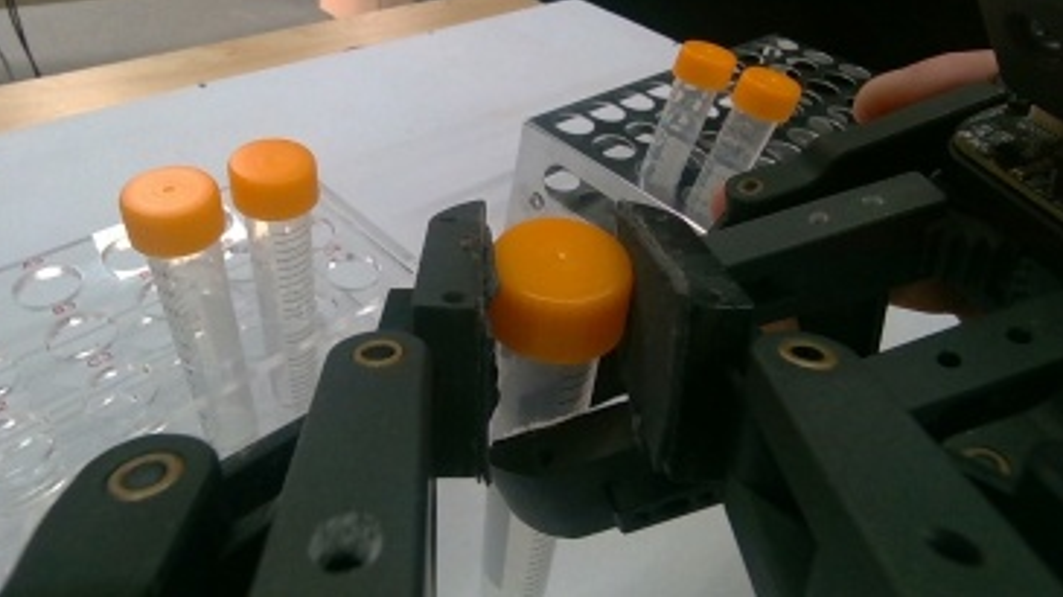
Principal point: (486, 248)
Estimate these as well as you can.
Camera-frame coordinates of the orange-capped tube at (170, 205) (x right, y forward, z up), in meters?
(-0.068, 0.136, 0.009)

